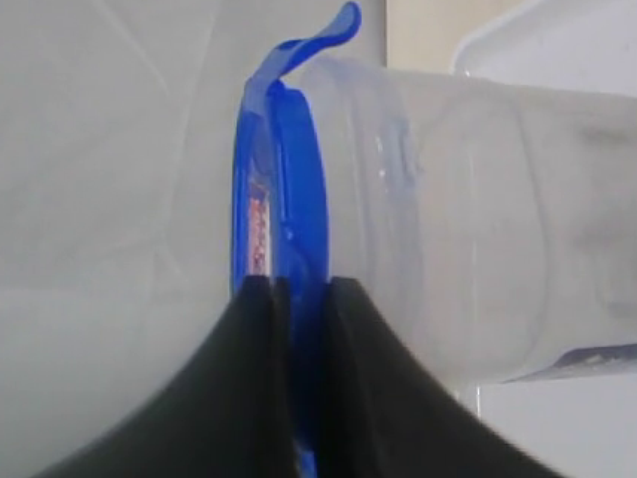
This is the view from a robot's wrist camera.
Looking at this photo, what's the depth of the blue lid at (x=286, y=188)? about 124 millimeters
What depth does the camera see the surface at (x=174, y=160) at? about 546 millimeters
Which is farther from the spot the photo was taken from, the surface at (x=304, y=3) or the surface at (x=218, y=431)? the surface at (x=304, y=3)
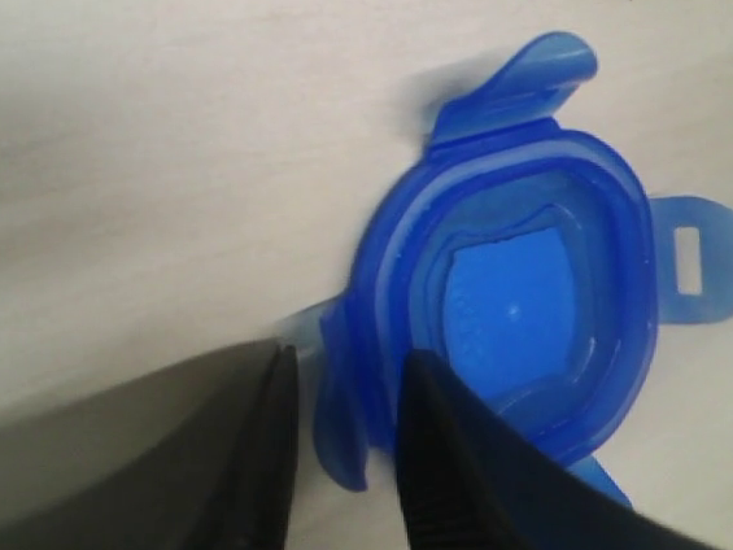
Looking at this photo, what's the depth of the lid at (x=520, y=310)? about 137 millimeters
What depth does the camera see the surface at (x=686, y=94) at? about 162 millimeters
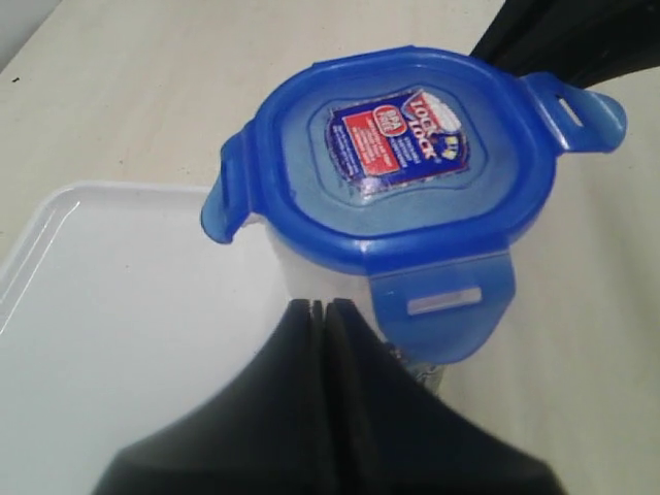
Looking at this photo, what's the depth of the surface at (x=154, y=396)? about 283 millimeters
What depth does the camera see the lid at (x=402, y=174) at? about 130 millimeters
